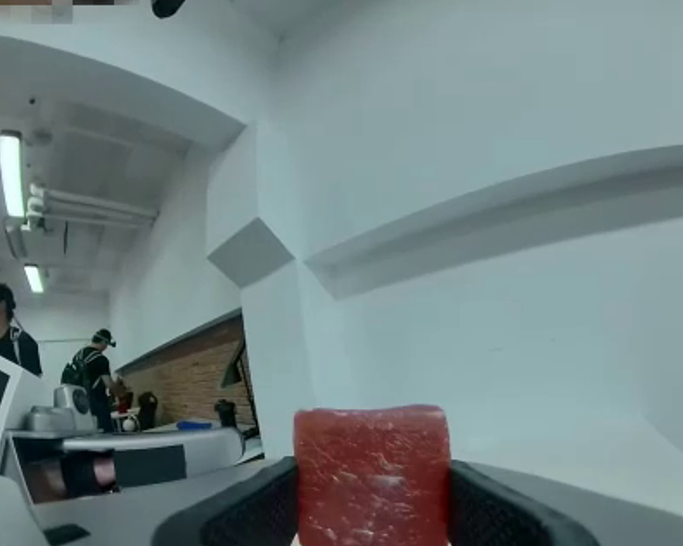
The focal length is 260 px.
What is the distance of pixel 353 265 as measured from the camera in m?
1.048

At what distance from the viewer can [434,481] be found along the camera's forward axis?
77 millimetres

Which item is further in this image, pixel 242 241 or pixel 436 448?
pixel 242 241

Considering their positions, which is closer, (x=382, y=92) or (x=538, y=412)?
(x=538, y=412)

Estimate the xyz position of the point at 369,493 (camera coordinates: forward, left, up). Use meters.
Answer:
(0.080, -0.008, -0.086)

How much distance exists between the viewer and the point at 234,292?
4.492 ft

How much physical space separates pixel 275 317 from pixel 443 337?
0.642m

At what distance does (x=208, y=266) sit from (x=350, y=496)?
67.85 inches

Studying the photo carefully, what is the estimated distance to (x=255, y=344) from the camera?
43.23 inches

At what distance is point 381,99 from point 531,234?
0.709m

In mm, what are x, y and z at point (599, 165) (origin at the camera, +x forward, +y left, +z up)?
(489, -647, 327)

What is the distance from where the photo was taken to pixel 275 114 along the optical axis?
1.247 metres

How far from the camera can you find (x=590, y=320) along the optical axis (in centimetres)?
51.9

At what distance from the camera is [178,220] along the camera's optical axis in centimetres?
205.3

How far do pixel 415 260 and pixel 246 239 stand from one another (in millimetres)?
628

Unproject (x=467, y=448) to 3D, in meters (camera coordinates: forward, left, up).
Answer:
(0.587, -0.361, -0.502)

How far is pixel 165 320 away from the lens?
2.024 meters

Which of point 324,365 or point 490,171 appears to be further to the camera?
point 324,365

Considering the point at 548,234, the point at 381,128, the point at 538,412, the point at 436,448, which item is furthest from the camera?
the point at 381,128

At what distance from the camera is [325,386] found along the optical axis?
0.889 m

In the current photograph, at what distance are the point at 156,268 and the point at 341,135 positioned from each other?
220.7cm

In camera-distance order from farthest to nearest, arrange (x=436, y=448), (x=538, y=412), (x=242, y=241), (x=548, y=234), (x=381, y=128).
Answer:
(x=242, y=241), (x=381, y=128), (x=548, y=234), (x=538, y=412), (x=436, y=448)

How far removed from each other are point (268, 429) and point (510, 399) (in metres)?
0.961
